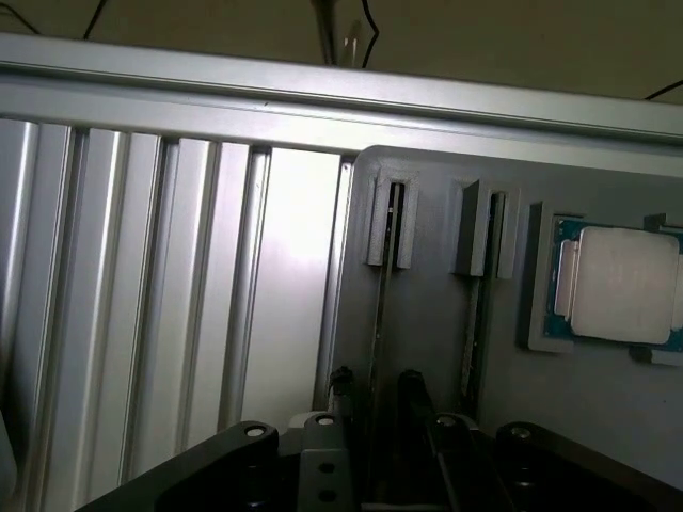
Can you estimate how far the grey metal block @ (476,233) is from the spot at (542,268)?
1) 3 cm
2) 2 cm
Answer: 1) 3 cm
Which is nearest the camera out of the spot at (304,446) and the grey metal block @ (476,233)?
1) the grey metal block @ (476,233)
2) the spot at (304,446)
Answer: 2) the spot at (304,446)
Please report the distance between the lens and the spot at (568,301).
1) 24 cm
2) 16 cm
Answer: 2) 16 cm
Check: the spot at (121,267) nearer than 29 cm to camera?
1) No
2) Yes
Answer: 2) Yes
